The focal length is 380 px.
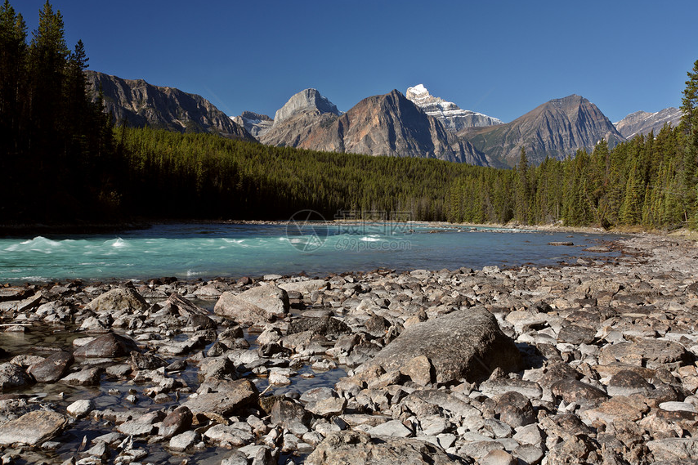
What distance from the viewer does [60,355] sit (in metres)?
5.76

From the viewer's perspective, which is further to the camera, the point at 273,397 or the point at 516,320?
the point at 516,320

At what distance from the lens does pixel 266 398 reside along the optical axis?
15.5 feet

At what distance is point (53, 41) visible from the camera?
4619 centimetres

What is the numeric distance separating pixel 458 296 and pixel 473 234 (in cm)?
5162

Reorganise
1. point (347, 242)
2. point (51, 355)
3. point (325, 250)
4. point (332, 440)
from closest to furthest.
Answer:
point (332, 440) → point (51, 355) → point (325, 250) → point (347, 242)

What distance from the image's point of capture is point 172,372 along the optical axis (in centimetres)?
578

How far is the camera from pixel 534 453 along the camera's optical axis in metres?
3.55

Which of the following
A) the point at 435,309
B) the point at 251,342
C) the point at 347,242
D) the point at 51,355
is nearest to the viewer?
the point at 51,355

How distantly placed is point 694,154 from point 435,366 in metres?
64.4

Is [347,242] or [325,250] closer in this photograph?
[325,250]

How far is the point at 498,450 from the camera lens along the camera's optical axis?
3429mm

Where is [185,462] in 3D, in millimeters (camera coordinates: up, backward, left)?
(-2174, -3572, 1538)

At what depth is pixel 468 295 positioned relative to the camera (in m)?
12.0

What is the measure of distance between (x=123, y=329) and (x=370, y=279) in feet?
31.6

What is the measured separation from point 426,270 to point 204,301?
421 inches

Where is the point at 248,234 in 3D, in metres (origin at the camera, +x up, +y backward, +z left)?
(-0.22, -48.87, 13.04)

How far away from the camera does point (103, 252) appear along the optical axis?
2339 centimetres

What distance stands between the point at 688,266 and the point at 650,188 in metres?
55.9

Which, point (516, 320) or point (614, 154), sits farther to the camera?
point (614, 154)

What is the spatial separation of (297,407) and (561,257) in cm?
2606

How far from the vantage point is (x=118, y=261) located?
777 inches

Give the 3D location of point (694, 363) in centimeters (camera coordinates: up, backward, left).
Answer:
(-194, -561, -513)
